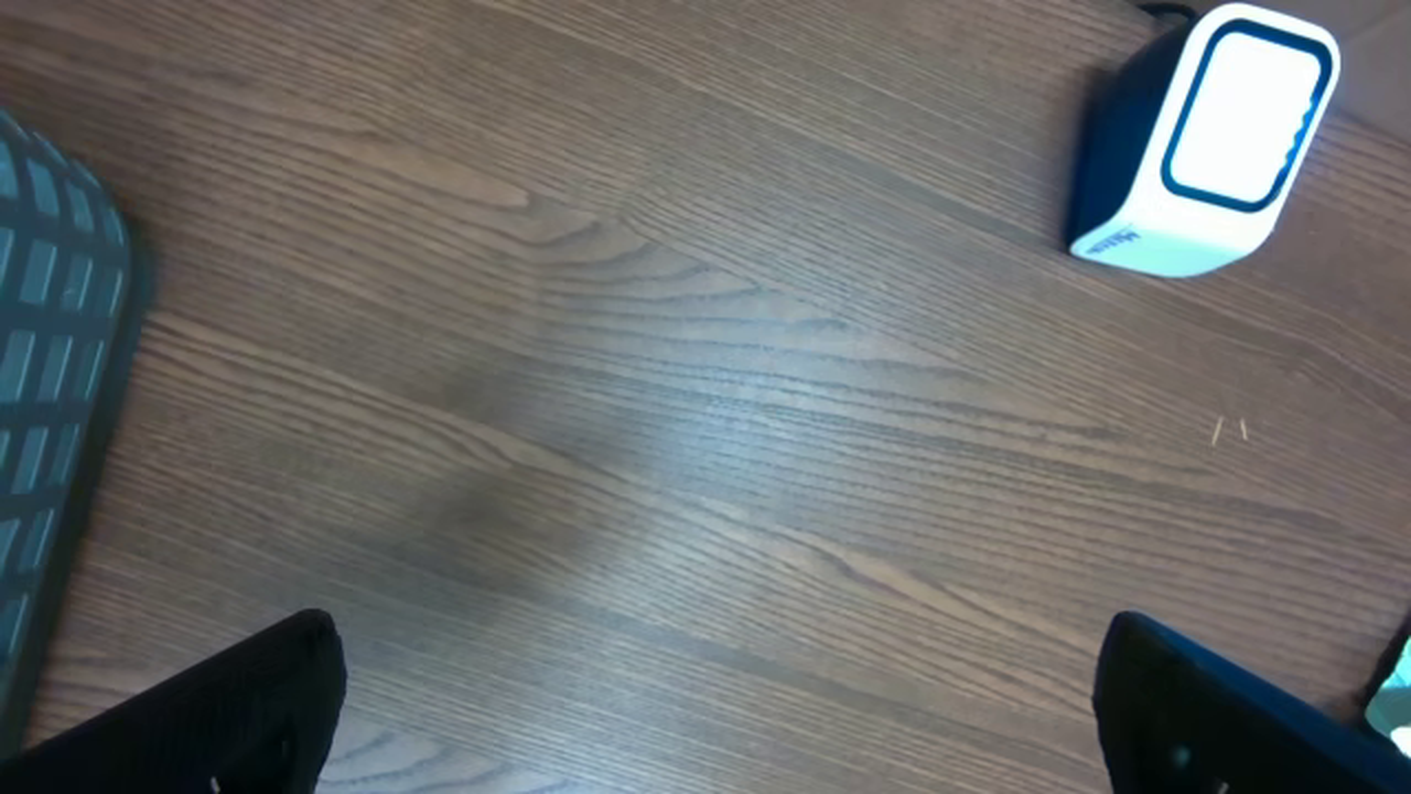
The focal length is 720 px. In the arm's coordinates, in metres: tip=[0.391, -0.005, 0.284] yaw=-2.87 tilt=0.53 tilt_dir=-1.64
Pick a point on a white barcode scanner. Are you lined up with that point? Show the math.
White barcode scanner: pixel (1207, 111)
Going straight down, the gripper lands at: (599, 482)
Offset right in the picture ≈ 0.296 m
Offset up in the picture ≈ 0.191 m
Picture right, in the arm's axes = (cos(yaw), sin(yaw)) = (cos(-2.87), sin(-2.87)) = (-0.963, -0.268)
Picture up, in the arm's axes = (-sin(yaw), cos(yaw)) = (0.268, -0.963)
Move = offset right × picture right + offset up × picture up = 0.296 × (-0.963, -0.268) + 0.191 × (0.268, -0.963) = (-0.234, -0.263) m
Target = tip + move = (0.391, -0.005) + (-0.234, -0.263) = (0.157, -0.268) m
Length of the move = √((-0.234)² + (-0.263)²) = 0.352 m
Lined up (within 0.02 m)? 0.352 ≥ 0.02, so no
